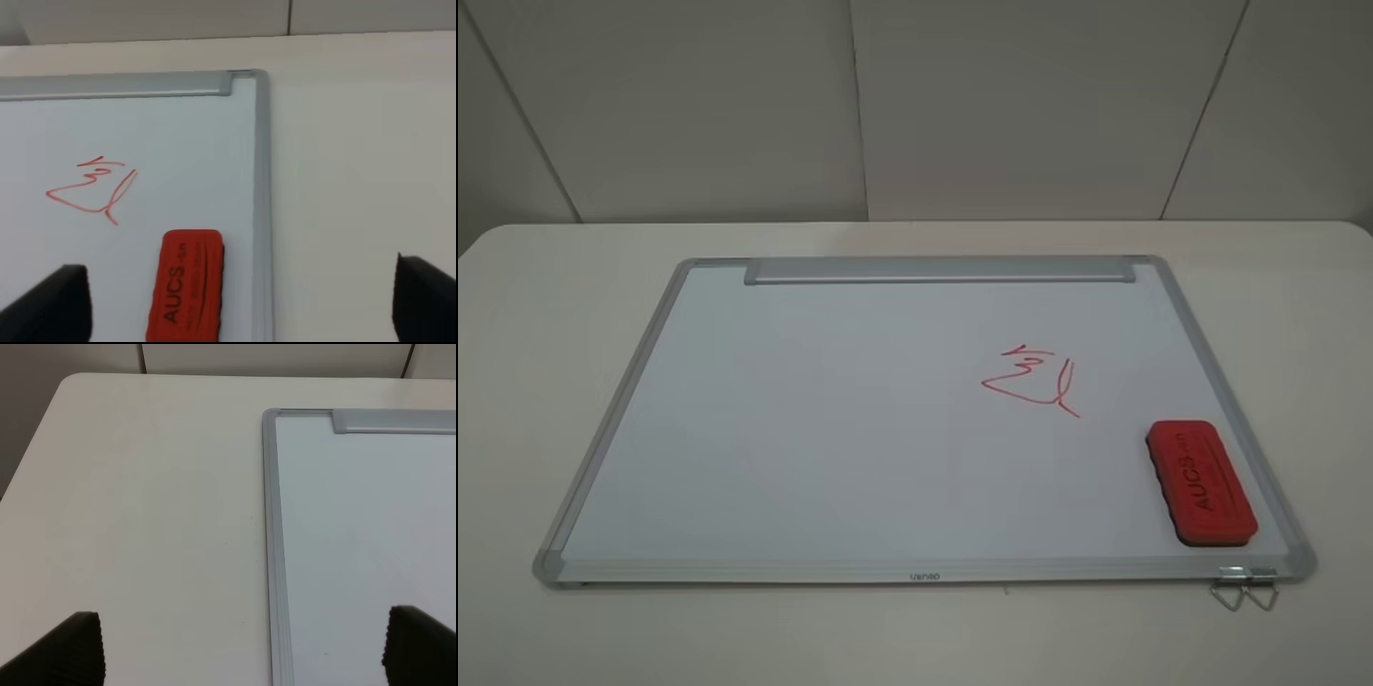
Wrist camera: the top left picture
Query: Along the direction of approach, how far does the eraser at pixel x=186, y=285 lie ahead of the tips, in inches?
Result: ~8 in
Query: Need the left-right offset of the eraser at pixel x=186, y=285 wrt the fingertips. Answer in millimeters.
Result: left by 34 mm
